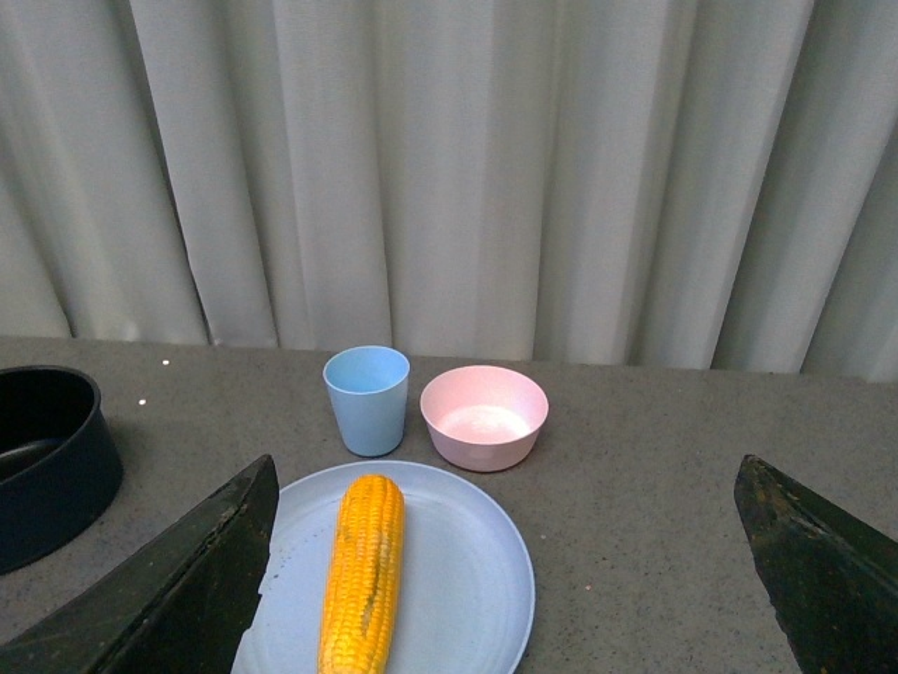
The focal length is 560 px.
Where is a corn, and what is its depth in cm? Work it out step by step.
Pixel: (366, 558)
Edge pixels: (329, 571), (399, 581)
Apparent size = sqrt((399 - 329)^2 + (581 - 571)^2) = 71 px
True size: about 4.5 cm
Distance from the camera = focal length * true size / apparent size = 560 * 4.5 / 71 = 35.5 cm
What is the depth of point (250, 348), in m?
0.685
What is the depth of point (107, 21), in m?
0.506
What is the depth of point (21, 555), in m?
0.411
